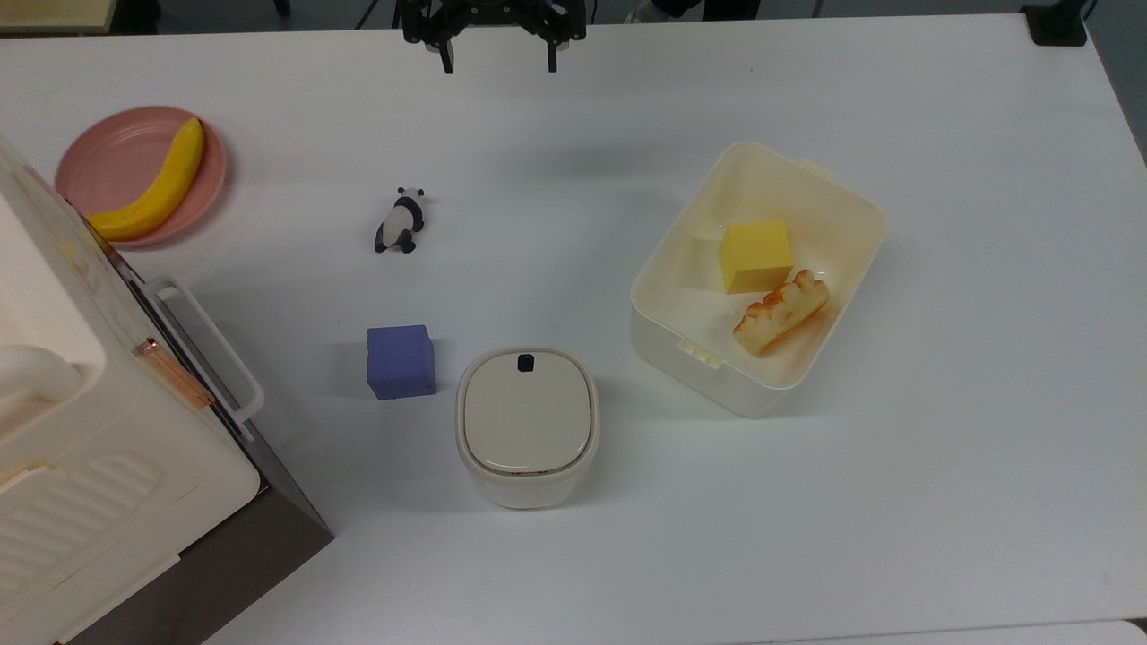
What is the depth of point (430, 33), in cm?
66.7
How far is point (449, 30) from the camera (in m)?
0.65
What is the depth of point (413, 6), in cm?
63.0
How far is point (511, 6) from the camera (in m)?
0.62
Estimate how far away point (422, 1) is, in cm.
62.9
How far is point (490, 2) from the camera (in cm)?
59.1
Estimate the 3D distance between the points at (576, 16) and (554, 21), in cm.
3.5
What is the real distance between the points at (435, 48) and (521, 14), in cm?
9.4
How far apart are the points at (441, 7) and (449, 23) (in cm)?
3.0
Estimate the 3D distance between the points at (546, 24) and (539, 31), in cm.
0.9
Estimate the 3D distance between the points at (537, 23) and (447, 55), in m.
0.09
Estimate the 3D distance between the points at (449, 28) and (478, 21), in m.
0.02
